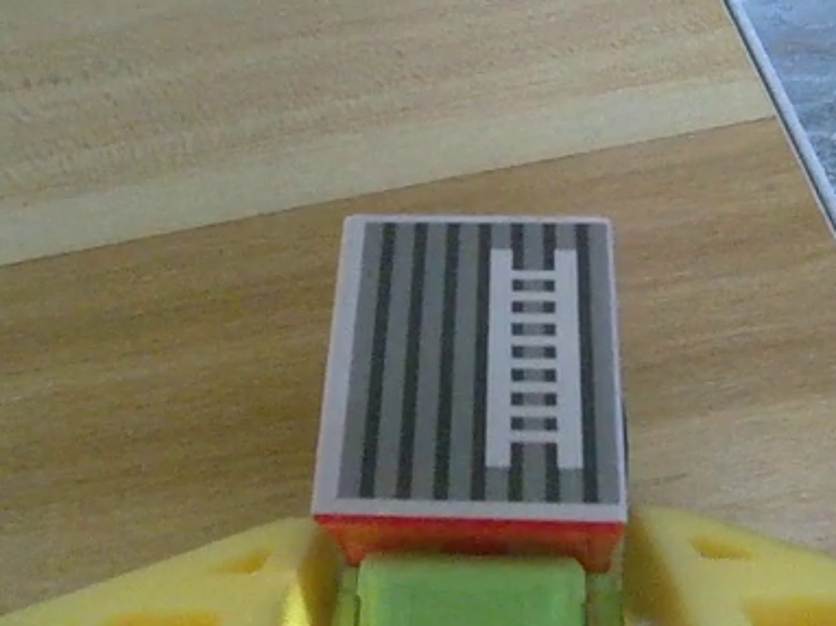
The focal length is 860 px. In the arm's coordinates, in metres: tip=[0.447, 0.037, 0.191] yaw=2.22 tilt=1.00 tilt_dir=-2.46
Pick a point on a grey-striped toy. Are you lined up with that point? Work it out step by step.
Grey-striped toy: pixel (468, 360)
Where the gripper would land if lowered vertically: (479, 552)
Offset right in the picture ≈ 0.001 m
Offset up in the picture ≈ 0.011 m
Picture right, in the arm's axes = (cos(yaw), sin(yaw)) = (cos(2.22), sin(2.22)) = (-0.605, 0.797)
Picture up, in the arm's axes = (-sin(yaw), cos(yaw)) = (-0.797, -0.605)
Move = offset right * picture right + offset up * picture up = 0.001 * (-0.605, 0.797) + 0.011 * (-0.797, -0.605) = (-0.009, -0.006) m
Goal = tip + move = (0.447, 0.037) + (-0.009, -0.006) = (0.438, 0.031) m
Distance to move = sqrt((-0.009)^2 + (-0.006)^2) = 0.011 m
Lined up (within 0.02 m)? 0.011 < 0.02, so yes
